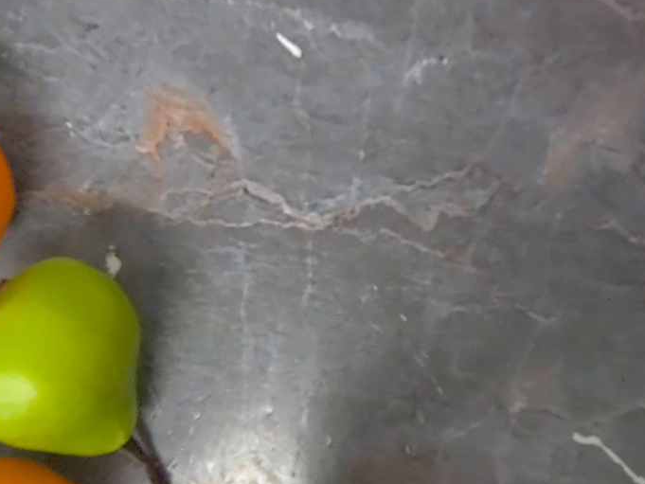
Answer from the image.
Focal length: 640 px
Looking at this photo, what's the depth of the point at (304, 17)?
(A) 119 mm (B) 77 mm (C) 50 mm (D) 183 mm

(A)

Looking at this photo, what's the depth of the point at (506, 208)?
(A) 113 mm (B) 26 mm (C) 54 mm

(A)

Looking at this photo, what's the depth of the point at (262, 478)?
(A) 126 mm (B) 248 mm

(A)

